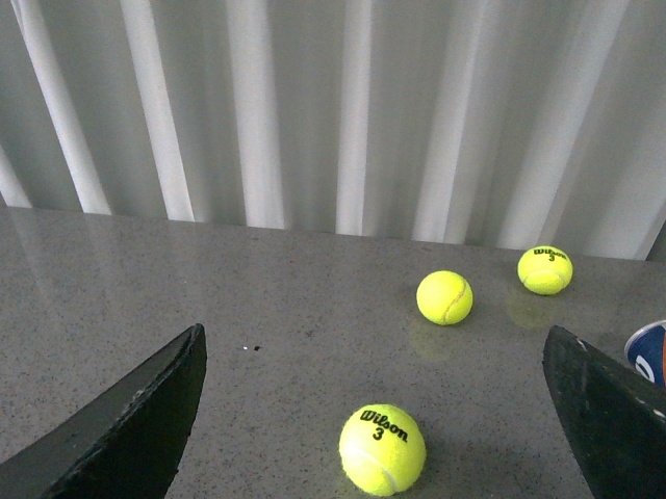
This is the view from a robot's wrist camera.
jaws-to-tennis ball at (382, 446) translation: 0.028 m to the right; 0.209 m down; 0.119 m forward
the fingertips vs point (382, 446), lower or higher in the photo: higher
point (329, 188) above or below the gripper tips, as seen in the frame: above
